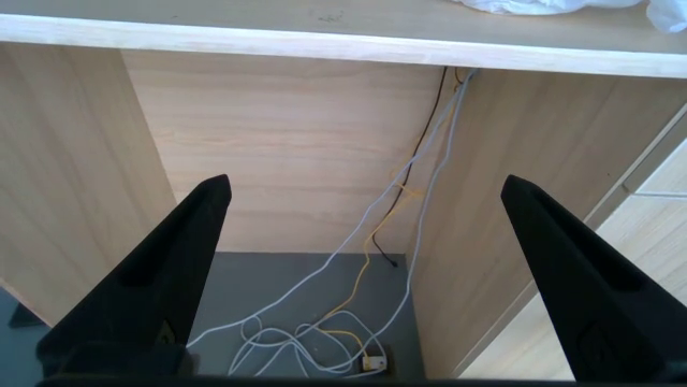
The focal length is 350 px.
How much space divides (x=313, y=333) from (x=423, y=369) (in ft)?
1.085

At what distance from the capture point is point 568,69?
0.264 m

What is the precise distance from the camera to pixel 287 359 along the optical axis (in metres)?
1.034

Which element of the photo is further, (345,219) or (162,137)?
(345,219)

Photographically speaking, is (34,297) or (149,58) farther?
(149,58)

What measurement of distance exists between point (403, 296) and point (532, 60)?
990 millimetres

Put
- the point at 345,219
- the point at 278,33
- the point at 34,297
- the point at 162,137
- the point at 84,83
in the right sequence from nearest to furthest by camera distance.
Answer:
the point at 278,33 < the point at 34,297 < the point at 84,83 < the point at 162,137 < the point at 345,219

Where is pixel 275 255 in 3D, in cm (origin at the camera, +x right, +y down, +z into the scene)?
(-24.7, 17.0, 123.0)

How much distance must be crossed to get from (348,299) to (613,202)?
0.848 meters

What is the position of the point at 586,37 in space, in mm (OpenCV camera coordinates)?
(178, -127, 271)

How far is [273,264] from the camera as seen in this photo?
120.9 cm

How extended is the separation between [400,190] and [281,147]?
36.0 cm

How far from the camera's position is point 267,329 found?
1.078m

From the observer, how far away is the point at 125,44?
0.777 ft

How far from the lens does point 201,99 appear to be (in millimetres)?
812

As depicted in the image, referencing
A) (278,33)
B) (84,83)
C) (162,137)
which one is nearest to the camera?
(278,33)

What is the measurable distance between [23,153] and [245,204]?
58.2 centimetres

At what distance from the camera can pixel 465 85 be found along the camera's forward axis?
0.775 meters

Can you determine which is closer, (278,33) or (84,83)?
(278,33)

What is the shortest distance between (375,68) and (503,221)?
1.363ft

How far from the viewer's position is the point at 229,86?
2.605ft

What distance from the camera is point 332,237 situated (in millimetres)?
1194

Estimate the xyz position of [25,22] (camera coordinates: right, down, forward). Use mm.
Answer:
(-204, -116, 226)
